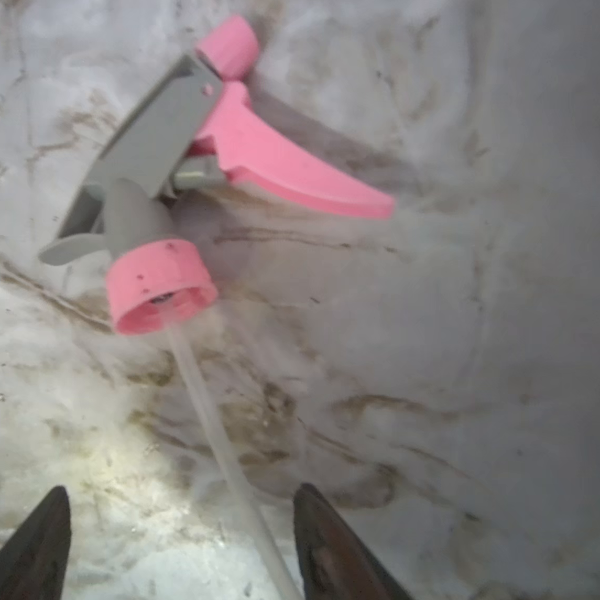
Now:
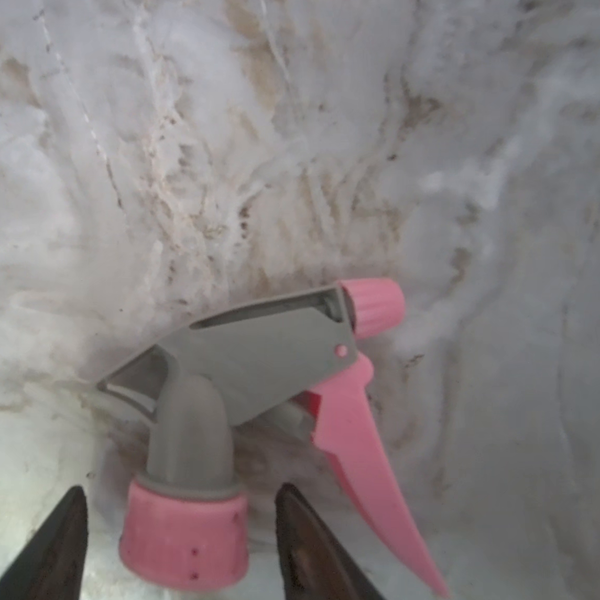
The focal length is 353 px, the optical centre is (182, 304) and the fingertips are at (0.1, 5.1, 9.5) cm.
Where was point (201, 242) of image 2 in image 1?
out of view
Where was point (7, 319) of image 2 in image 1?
[60, 79]
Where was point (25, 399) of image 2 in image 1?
[75, 137]
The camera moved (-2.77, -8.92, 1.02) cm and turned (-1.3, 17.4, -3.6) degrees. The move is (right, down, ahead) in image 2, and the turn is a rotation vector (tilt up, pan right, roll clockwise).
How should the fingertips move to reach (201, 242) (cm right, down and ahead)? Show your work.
In image 1: out of view, so can't triangulate
Depth ≈ 10.3 cm
Right of the camera = (x - centre x) × depth / focal length = (201 - 182) × 10.3 / 353 = 0.6 cm
Down from the camera = (y - centre y) × depth / focal length = (242 - 304) × 10.3 / 353 = -1.8 cm
Offset = (right, down, depth) - fingertips = (0.6, -1.8, 10.3) - (0.1, 5.1, 9.5) = (0.5, -6.9, 0.8) cm
If I closed now, would that point be between the fingertips? no
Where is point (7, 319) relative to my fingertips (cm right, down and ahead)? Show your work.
In image 1: (60, 79)
Lens distortion: small
Corrected for the turn = (60, 79) rotated by (1.3, -17.4, 3.6) degrees = (-63, 16)
Disparity in y = 16 - 319 = -303 px
Pixels from centre = 16 - 304 = -288 px
Depth = (focal length × move down - pixels from centre × move ahead) / disparity = (353 × (-8.92) - (-288) × 1.02) / (-303) = (-3148.76 - (-293.76)) / (-303) = -2855 / (-303) = 9.4 cm
Right of the camera = (x - centre x) × depth / focal length = (7 - 182) × 9.4 / 353 = -4.7 cm
Down from the camera = (y - centre y) × depth / focal length = (319 - 304) × 9.4 / 353 = 0.4 cm
Offset = (right, down, depth) - fingertips = (-4.7, 0.4, 9.4) - (0.1, 5.1, 9.5) = (-4.8, -4.7, -0.1) cm
If I closed now, would that point be between the fingertips? no
